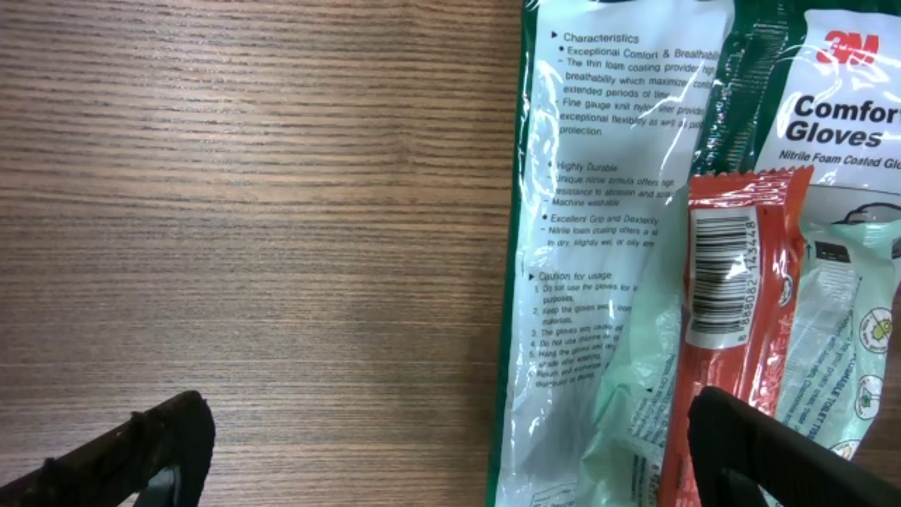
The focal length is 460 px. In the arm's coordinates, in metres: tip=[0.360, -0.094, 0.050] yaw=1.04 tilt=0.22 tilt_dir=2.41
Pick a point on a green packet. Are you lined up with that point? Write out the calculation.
Green packet: at (827, 409)
Where the gripper would land: (440, 310)
Error right in the picture ≈ 0.108 m
Error up in the picture ≈ -0.016 m
Picture right, in the arm's axes = (cos(yaw), sin(yaw)) = (cos(1.04), sin(1.04)) = (0.506, 0.862)
Picture up, in the arm's axes = (-sin(yaw), cos(yaw)) = (-0.862, 0.506)
Move = error right * picture right + error up * picture up = 0.108 * (0.506, 0.862) + (-0.016) * (-0.862, 0.506) = (0.068, 0.085) m
New position = tip + move = (0.360, -0.094) + (0.068, 0.085) = (0.428, -0.009) m
Length of the move = sqrt(0.068^2 + 0.085^2) = 0.109 m
Lined up (within 0.02 m)? 0.109 >= 0.02, so no
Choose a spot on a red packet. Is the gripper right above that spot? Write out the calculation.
Red packet: at (746, 241)
Where the gripper would land: (440, 310)
Error right in the picture ≈ 0.066 m
Error up in the picture ≈ 0.035 m
Picture right, in the arm's axes = (cos(yaw), sin(yaw)) = (cos(1.04), sin(1.04)) = (0.506, 0.862)
Picture up, in the arm's axes = (-sin(yaw), cos(yaw)) = (-0.862, 0.506)
Move = error right * picture right + error up * picture up = 0.066 * (0.506, 0.862) + 0.035 * (-0.862, 0.506) = (0.003, 0.075) m
New position = tip + move = (0.360, -0.094) + (0.003, 0.075) = (0.363, -0.019) m
Length of the move = sqrt(0.003^2 + 0.075^2) = 0.075 m
Lined up (within 0.02 m)? 0.075 >= 0.02, so no
